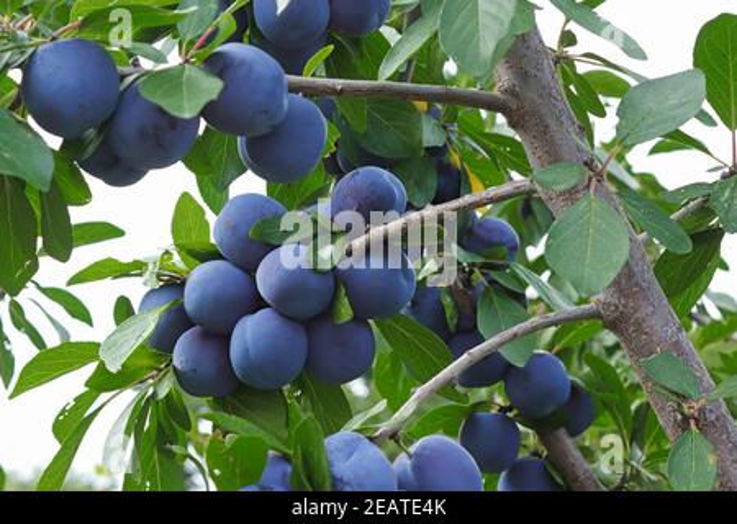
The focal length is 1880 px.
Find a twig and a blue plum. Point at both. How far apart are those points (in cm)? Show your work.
Twig: at (475, 359), depth ≈ 86.5 cm
Blue plum: at (71, 87), depth ≈ 78.2 cm
Gap in the image plane ≈ 20.9 cm
Depth gap = 86.5 − 78.2 = 8.3 cm
Straight-line distance = √(gap in the image plane² + depth gap²) = √(20.9² + 8.3²) = 22.5 cm
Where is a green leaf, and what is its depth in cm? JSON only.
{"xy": [588, 244], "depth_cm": 83.4}
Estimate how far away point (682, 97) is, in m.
0.876
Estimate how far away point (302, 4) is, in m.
0.882
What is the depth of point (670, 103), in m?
0.880
